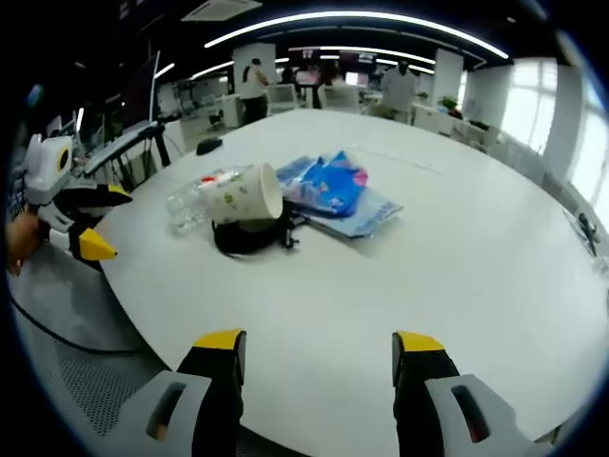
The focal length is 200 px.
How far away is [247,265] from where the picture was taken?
8.81 inches

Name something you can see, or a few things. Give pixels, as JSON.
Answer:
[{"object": "table", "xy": [495, 286]}]

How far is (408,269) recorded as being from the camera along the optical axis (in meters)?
0.220

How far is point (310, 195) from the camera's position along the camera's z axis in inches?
10.62

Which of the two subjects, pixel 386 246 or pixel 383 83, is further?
pixel 383 83

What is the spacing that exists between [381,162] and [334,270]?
334mm

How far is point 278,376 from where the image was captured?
139 mm

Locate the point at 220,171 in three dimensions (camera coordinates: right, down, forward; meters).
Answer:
(-0.150, -0.105, 0.283)

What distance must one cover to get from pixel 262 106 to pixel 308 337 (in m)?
3.446

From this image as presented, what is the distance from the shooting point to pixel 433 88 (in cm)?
352.8

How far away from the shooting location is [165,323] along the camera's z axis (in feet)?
0.529

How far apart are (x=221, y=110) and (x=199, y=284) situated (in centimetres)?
447.0

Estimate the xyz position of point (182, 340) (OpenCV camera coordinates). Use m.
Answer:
(-0.134, 0.103, 0.152)

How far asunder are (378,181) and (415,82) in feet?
8.891

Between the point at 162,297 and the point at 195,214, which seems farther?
the point at 195,214

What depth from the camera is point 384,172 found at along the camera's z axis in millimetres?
396

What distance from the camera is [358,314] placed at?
183 mm

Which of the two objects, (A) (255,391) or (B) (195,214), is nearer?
(A) (255,391)
